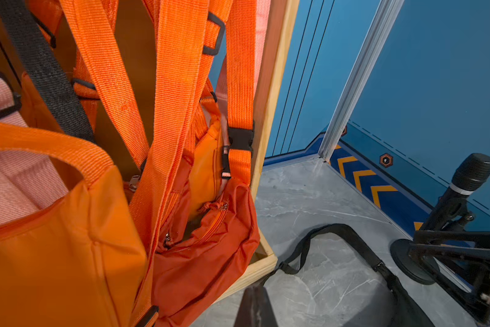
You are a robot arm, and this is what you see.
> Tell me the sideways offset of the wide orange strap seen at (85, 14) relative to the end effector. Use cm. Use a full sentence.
Relative to the jaws, the side-to-side position of the wide orange strap seen at (85, 14) is 13.2 centimeters to the left.
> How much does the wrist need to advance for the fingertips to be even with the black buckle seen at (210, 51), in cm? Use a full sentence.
Along where the gripper points, the separation between its tips and the black buckle seen at (210, 51) is 15.6 centimeters.
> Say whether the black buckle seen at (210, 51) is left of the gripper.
yes
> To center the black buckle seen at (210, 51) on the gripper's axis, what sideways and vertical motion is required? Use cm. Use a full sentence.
Aligning the claw with the black buckle seen at (210, 51) in the end effector's frame takes 4.2 centimeters to the left and 10.1 centimeters up.
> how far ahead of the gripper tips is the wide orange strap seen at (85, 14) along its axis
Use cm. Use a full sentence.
Counting only the direction the gripper points, the wide orange strap seen at (85, 14) is ahead of the jaw tips by 13.5 centimeters.
